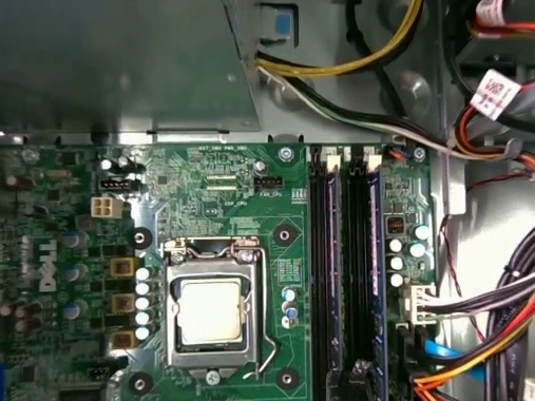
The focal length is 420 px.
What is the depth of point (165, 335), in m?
0.214
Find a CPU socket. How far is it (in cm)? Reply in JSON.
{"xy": [216, 291], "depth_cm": 21.4}
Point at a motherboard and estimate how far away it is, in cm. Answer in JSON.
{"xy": [182, 289], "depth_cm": 21.3}
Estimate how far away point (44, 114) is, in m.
0.198
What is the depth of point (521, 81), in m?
0.243
